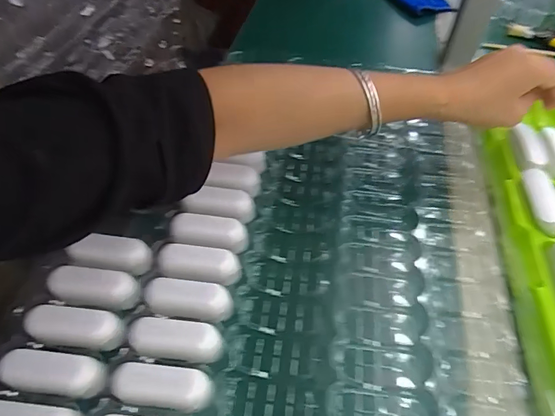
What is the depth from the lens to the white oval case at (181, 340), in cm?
29.2
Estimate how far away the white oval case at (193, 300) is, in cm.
31.4
